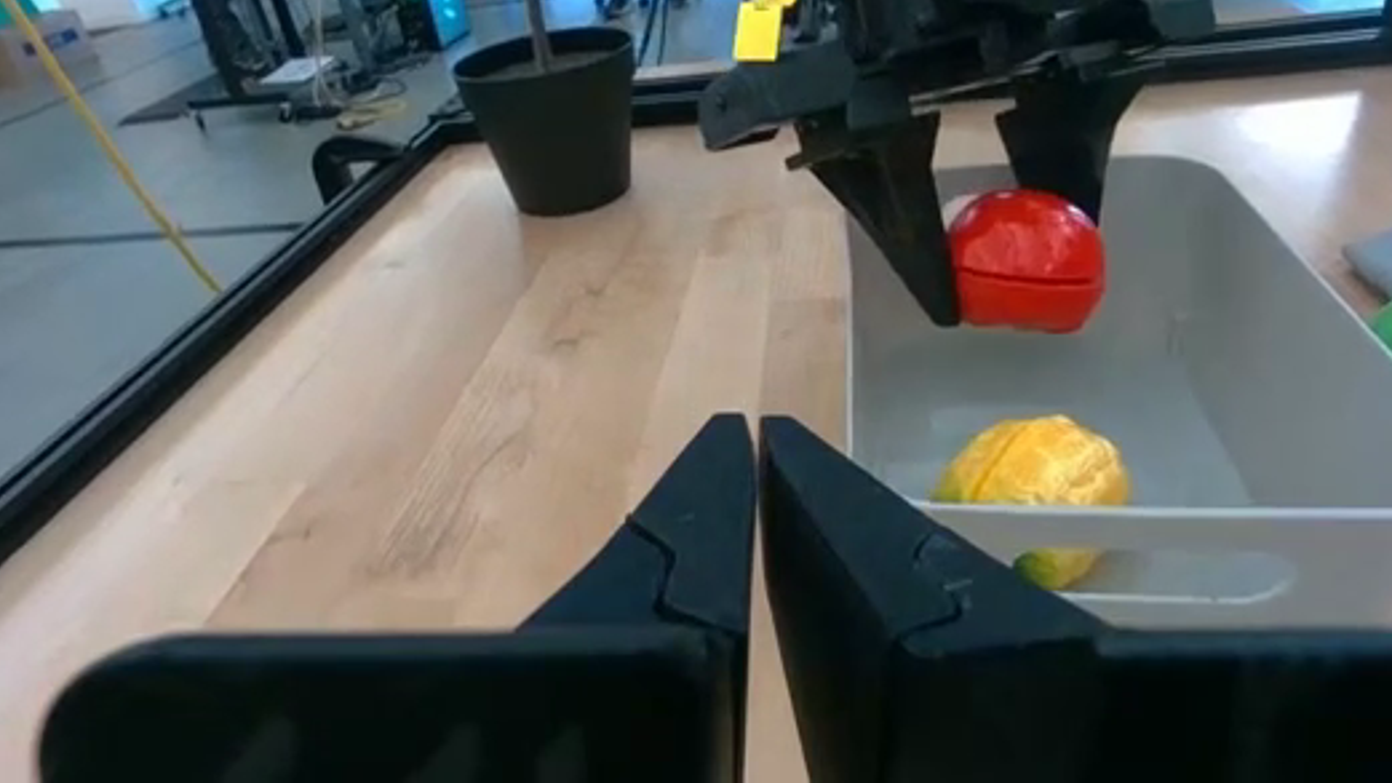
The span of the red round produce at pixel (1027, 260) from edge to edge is 0.048 m.
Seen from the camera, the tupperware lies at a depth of 0.283 m.
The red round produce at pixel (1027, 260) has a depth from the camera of 0.285 m.
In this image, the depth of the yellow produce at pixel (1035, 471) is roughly 0.252 m.
